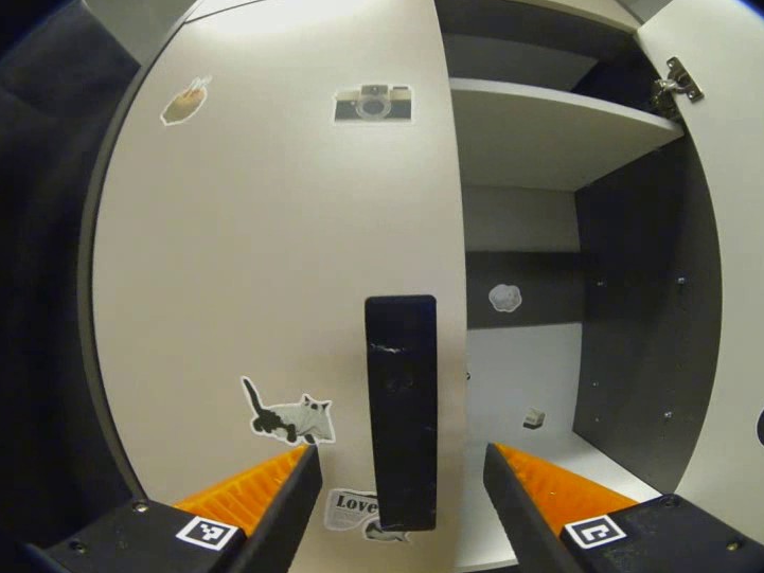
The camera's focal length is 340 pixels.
A gripper closing on the handle needs an opening of about 1.1 inches.
The handle lies at roughly 5.2 inches from the camera.
